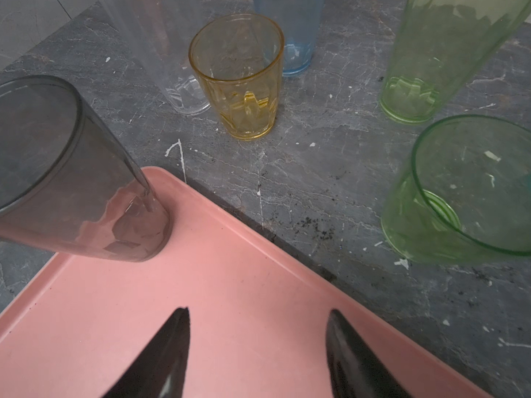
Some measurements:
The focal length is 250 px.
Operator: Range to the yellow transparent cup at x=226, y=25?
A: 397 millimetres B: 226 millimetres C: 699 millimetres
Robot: B: 226 millimetres
